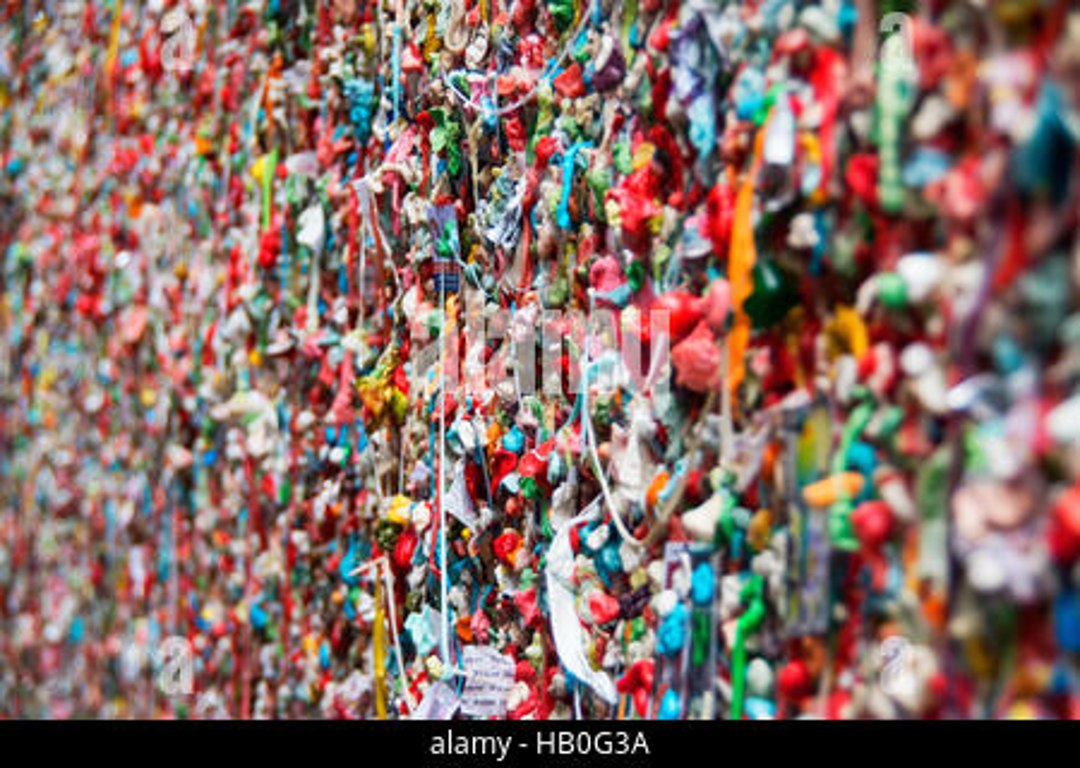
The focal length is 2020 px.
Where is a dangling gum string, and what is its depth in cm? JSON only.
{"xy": [445, 464], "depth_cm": 194.3}
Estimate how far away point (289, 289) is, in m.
2.27
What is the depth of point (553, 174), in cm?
177.7
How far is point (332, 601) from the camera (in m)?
2.17
